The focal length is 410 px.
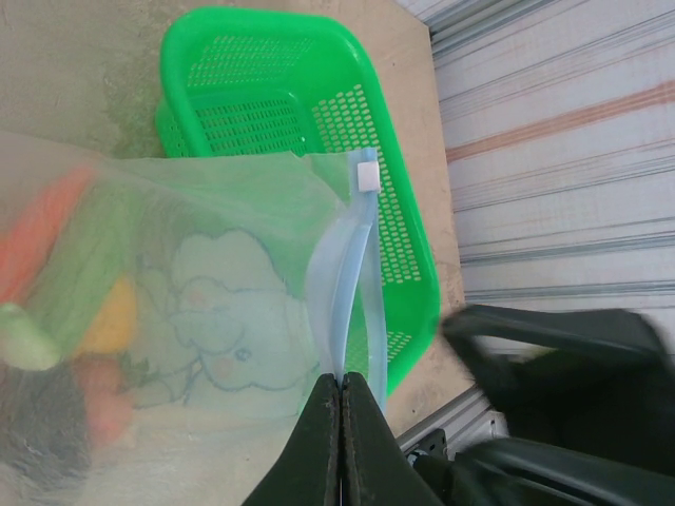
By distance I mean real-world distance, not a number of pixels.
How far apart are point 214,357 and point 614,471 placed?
0.903ft

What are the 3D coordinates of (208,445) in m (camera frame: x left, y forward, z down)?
(0.101, 0.329, 0.157)

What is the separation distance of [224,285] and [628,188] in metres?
0.677

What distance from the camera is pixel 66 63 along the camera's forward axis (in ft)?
1.043

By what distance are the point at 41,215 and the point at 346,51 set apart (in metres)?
0.329

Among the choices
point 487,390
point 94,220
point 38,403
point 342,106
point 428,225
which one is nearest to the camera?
point 487,390

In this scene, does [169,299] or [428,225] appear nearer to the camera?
[169,299]

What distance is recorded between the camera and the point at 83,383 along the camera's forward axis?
0.939 ft

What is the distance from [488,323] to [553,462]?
0.042 m

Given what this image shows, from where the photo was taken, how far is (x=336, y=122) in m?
0.490

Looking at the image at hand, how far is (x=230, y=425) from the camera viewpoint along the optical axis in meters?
0.336

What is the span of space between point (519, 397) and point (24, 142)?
0.349 meters

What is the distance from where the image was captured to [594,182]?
69.5 cm

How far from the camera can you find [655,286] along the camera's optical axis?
64.5 cm

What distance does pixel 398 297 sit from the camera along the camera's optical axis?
52.2 centimetres

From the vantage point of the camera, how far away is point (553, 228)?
739 millimetres

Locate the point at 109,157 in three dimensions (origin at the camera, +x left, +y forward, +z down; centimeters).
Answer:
(18.3, 33.3, -7.6)

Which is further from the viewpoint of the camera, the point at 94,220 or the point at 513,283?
the point at 513,283

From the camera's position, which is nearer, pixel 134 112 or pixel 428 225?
pixel 134 112

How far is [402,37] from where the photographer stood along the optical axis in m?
0.726

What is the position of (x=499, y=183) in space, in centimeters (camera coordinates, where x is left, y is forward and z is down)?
(-32.3, 79.7, -12.9)

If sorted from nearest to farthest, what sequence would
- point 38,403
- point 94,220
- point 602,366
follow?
1. point 602,366
2. point 38,403
3. point 94,220

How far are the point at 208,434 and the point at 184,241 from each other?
15.7 centimetres
